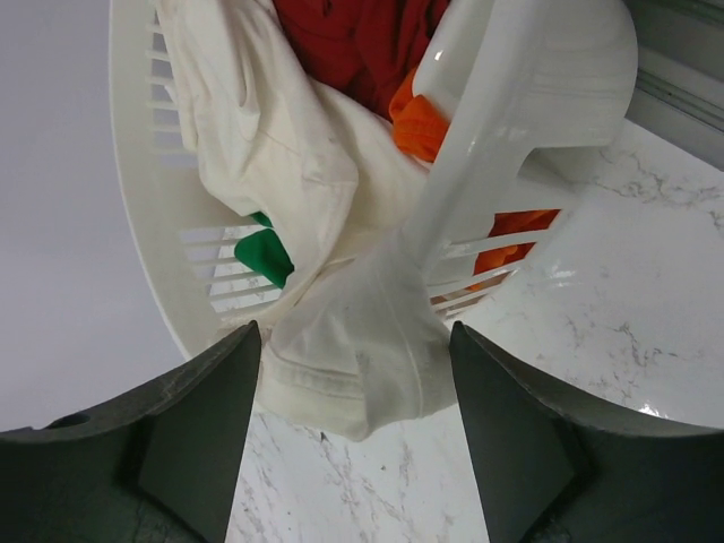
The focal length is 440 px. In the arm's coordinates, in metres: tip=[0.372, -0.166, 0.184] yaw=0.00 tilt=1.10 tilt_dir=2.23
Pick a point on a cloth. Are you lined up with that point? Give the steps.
Cloth: pixel (358, 45)
Spot straight below the gripper: (355, 334)
Gap right in the image ~ -0.070 m
Gap up in the image ~ 0.132 m
Image right, in the arm's axes = (cos(yaw), sin(yaw)) = (cos(0.00), sin(0.00)) = (1.000, 0.000)
Image up, in the arm's axes = (-sin(yaw), cos(yaw)) = (0.000, 1.000)
Move = gap right * image right + gap up * image up = -0.070 * (1.000, 0.000) + 0.132 * (0.000, 1.000) = (-0.070, 0.132) m
Target = tip + move = (0.372, -0.166) + (-0.070, 0.132) = (0.302, -0.034) m
Length of the move = sqrt((-0.070)**2 + 0.132**2) = 0.149 m
Lined up (within 0.02 m)? 0.149 >= 0.02, so no
